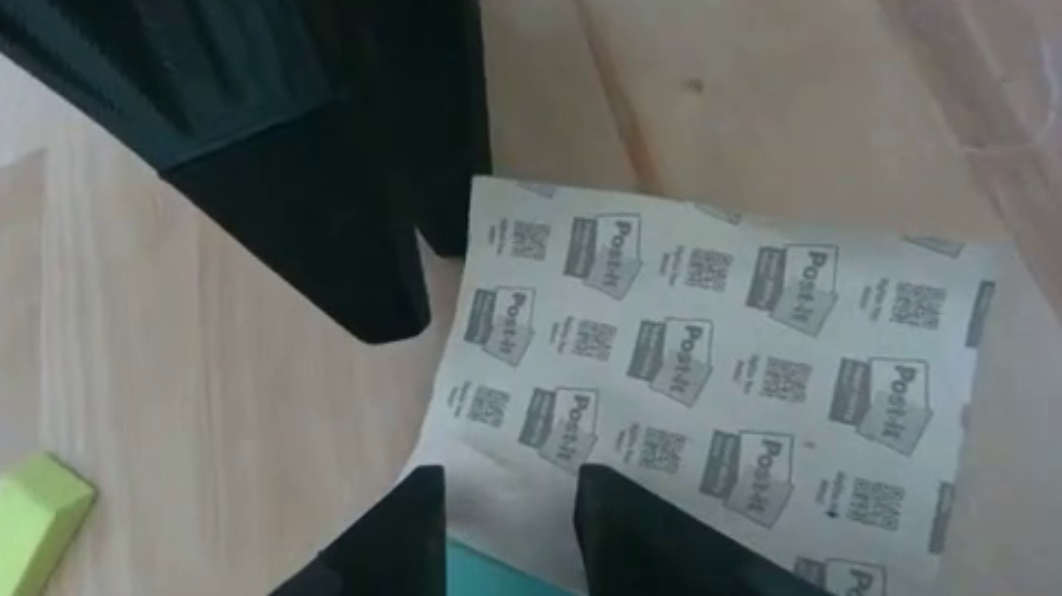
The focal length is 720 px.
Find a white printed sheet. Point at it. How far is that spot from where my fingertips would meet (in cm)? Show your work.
Where the fingertips would meet: at (517, 501), depth ≈ 11.0 cm
White printed sheet: at (708, 348), depth ≈ 11.7 cm
Forward = object depth - fingertip depth = 11.7 - 11.0 = 0.7 cm
Right of the fingertips ≈ 3.2 cm
Down from the fingertips ≈ -2.3 cm
Straight-line distance = √(forward² + right² + down²) = √(0.7² + 3.2² + (-2.3)²) = 4.0 cm
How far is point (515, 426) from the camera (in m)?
0.124
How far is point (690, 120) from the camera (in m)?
0.117
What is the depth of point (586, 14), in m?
0.126
